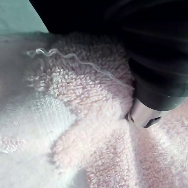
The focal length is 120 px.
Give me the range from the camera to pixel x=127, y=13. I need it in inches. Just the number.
2.5
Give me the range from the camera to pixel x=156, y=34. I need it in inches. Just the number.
2.4
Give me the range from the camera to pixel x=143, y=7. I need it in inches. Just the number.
2.2
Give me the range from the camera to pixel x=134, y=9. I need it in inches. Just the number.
2.3
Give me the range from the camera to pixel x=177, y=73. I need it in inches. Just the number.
2.7
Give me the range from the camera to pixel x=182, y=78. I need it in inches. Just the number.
2.8
